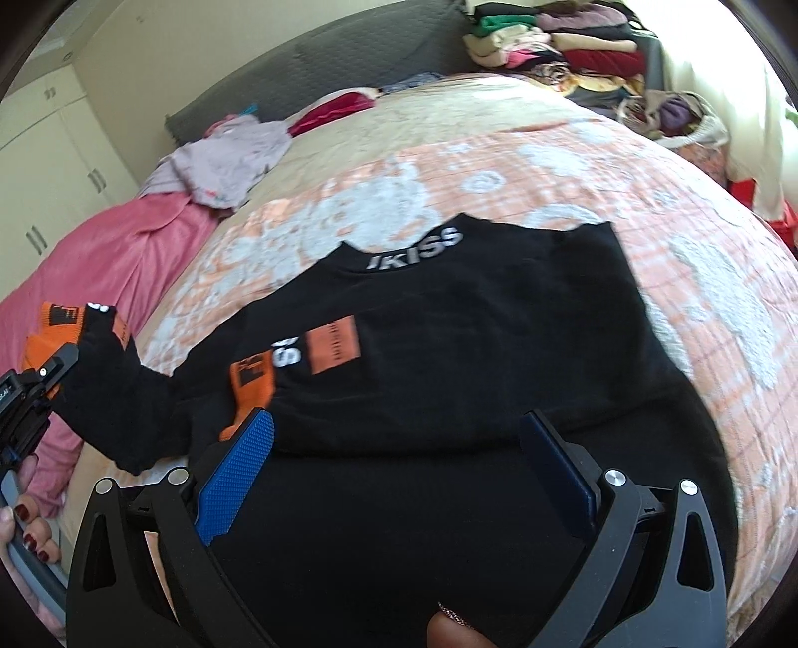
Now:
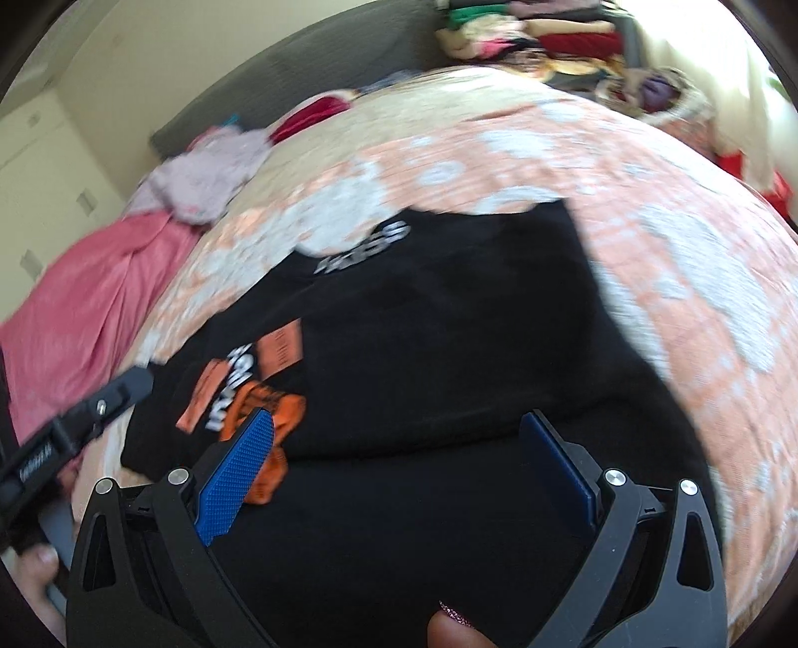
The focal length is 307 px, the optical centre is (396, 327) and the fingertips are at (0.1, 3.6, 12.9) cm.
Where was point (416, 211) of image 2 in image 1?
[473, 218]
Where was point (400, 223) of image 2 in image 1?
[453, 228]
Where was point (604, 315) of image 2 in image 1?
[650, 332]
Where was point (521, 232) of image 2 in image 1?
[575, 249]
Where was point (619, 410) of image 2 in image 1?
[660, 414]
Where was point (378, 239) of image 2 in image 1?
[435, 242]
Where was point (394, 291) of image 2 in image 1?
[454, 295]
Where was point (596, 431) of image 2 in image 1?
[641, 430]
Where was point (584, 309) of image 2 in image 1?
[633, 326]
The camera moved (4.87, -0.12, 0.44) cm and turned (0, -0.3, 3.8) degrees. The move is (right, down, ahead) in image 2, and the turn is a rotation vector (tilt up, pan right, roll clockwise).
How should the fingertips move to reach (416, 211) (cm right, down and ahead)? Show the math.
Same point in image 1: (473, 218)
Lens distortion: too large to triangulate
Estimated depth ≈ 28.0 cm
Right of the camera ≈ 1.9 cm
Down from the camera ≈ -11.2 cm
Offset = (right, down, depth) - fingertips = (1.9, -11.2, 28.0) - (0.1, 3.6, 12.9) = (1.8, -14.8, 15.1) cm
Between the fingers? no
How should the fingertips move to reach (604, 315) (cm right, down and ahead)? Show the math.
Same point in image 1: (650, 332)
Lens distortion: too large to triangulate
Estimated depth ≈ 14.5 cm
Right of the camera ≈ 11.8 cm
Down from the camera ≈ -0.6 cm
Offset = (right, down, depth) - fingertips = (11.8, -0.6, 14.5) - (0.1, 3.6, 12.9) = (11.7, -4.2, 1.6) cm
Between the fingers? no
